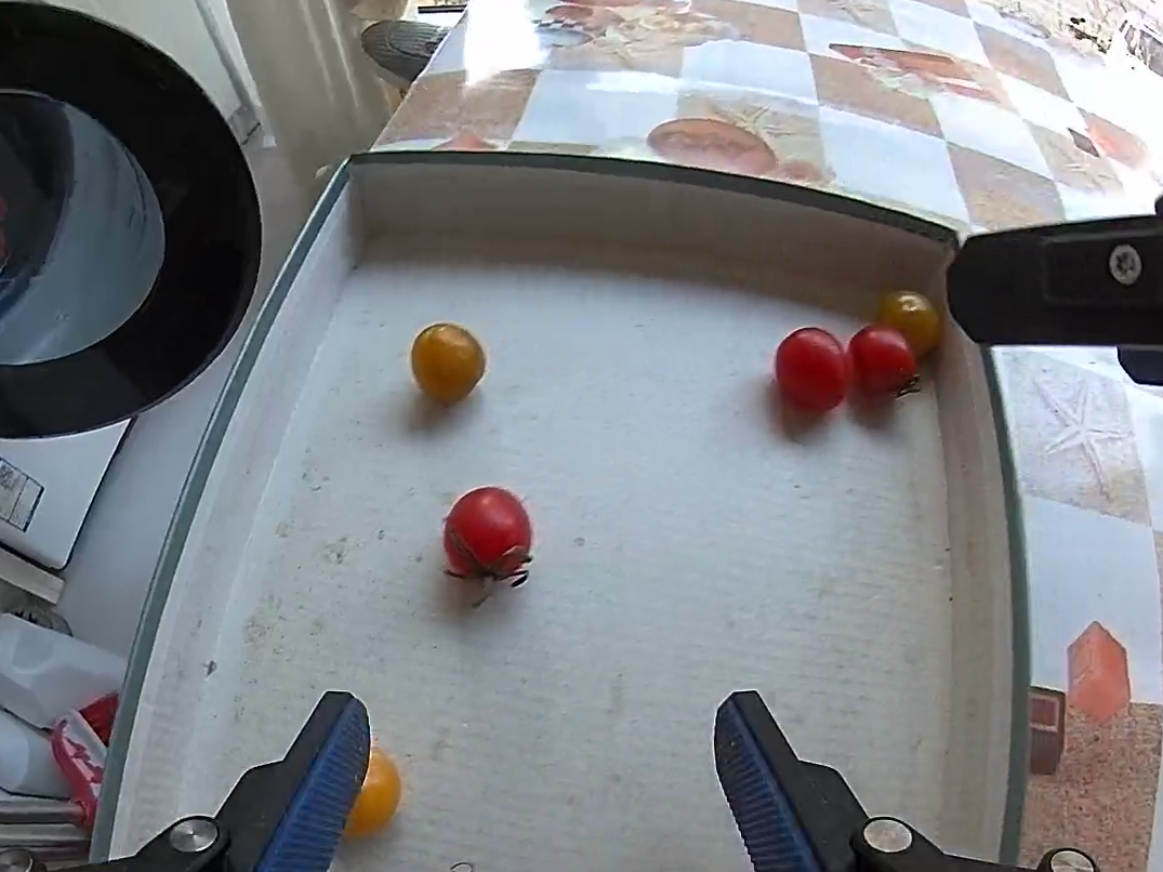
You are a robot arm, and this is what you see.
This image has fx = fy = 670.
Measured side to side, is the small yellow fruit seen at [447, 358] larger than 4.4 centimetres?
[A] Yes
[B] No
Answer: B
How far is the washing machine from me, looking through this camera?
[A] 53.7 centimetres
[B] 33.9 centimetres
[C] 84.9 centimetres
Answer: A
